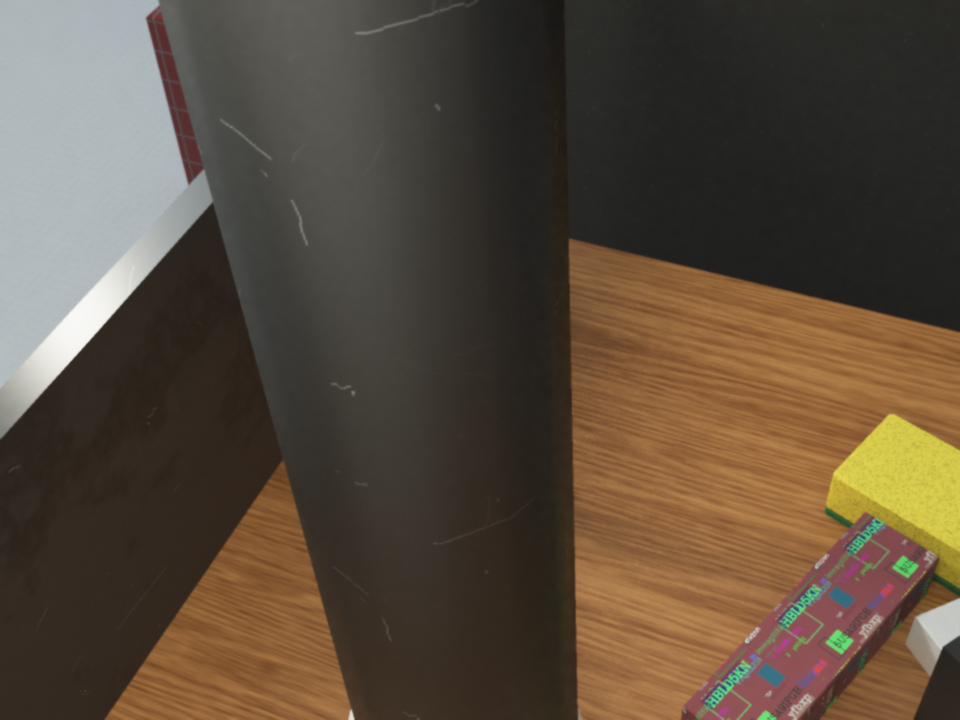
1. closest to cam between the surface at (x=365, y=379) and the surface at (x=839, y=137)?
Closer: the surface at (x=365, y=379)
2. Does the surface at (x=374, y=551) appear deeper in the image than the surface at (x=948, y=634)?
No
3. Range to the surface at (x=169, y=77) in millimetres?
Around 2117mm.
4. Estimate, in the real 3D scene, the distance from the surface at (x=948, y=634) to the surface at (x=365, y=379). [millimetres]
Just about 515mm.
5. Give me the range from the camera to the surface at (x=386, y=260). [millimetres]
Close to 268mm.
6. Distance between the surface at (x=374, y=551) and the surface at (x=839, y=137) please
[millimetres]
It's about 879mm.
7. From the camera's point of view, is the surface at (x=942, y=520) more than 500mm away?
Yes
8. If you stretched a string from the surface at (x=386, y=260) straight to the surface at (x=169, y=77), how long would it be in millimetres?
My estimate is 1966mm.
